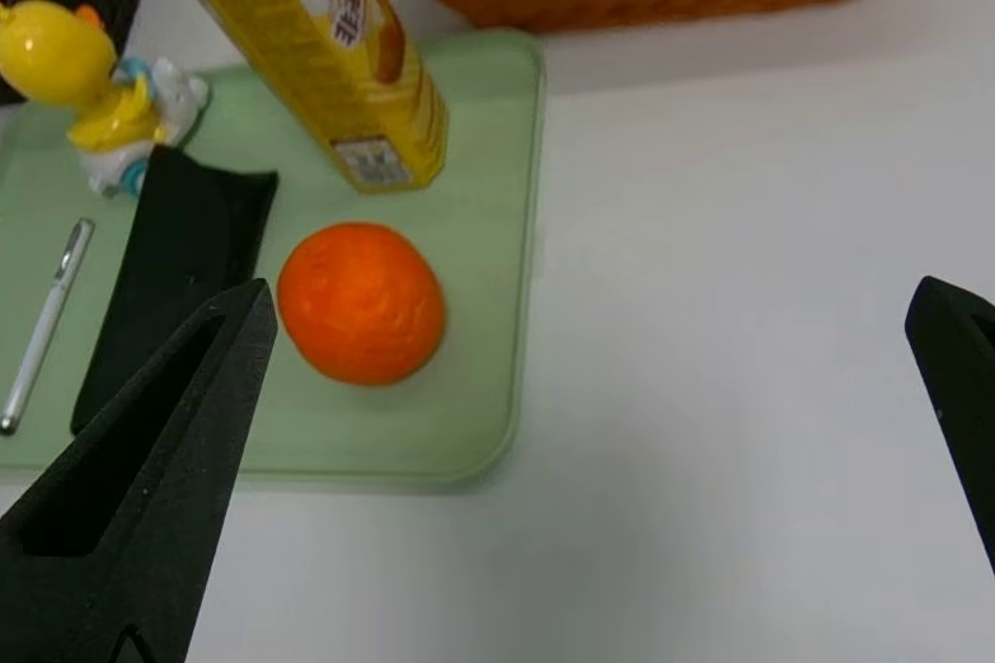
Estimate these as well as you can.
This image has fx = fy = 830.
**Question:** The orange fruit width (centimetres)?
**Answer:** 6.7

**Question:** Camera-to-orange fruit range (centimetres)?
**Answer:** 35.2

**Question:** Estimate the camera's range to the slim white pen. Answer in centimetres.
**Answer:** 50.2

